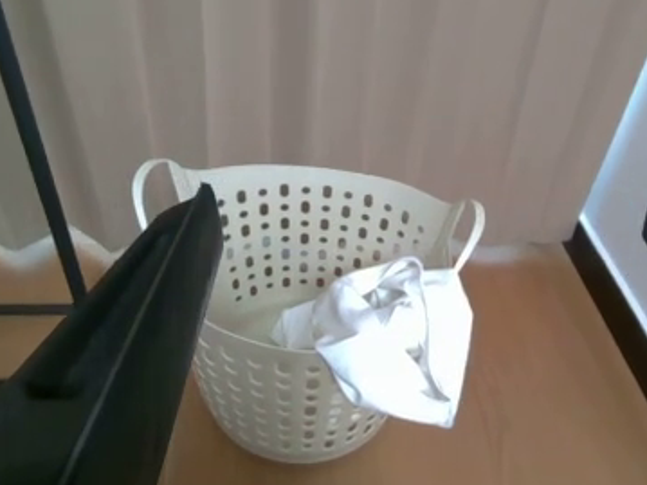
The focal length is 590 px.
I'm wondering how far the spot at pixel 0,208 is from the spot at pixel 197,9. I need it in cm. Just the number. 54.8
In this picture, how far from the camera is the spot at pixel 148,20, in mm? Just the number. 1006
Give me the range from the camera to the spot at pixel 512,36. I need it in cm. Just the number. 99.4
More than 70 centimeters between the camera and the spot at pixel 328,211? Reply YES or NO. YES
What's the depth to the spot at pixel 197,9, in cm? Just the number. 94.2
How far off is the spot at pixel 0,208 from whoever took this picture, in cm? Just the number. 116.3
